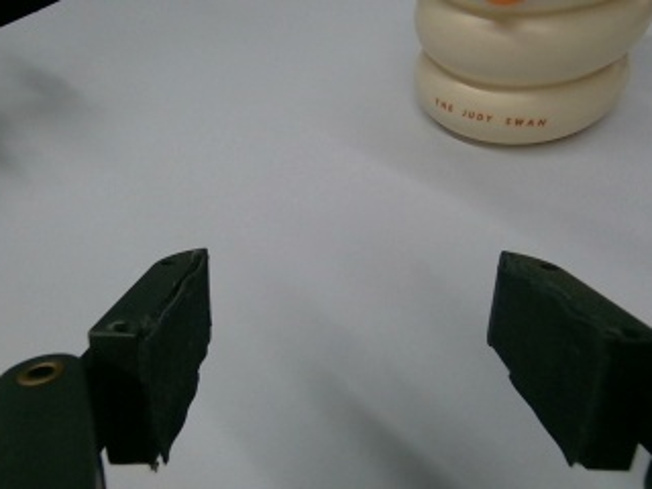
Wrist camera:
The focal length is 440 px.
<question>Find which of the spot at (265,412) and the spot at (96,384) lies farther from the camera.</question>
<answer>spot at (265,412)</answer>
<question>I need the actual distance from the spot at (96,384) to the spot at (595,204), not the on-screen one. Report lengths in mm. Leave out the unit.</question>
<answer>200</answer>
<question>Can you tell how far the spot at (437,227) is from the camera in mm? Leave out the unit.</question>
<answer>199</answer>
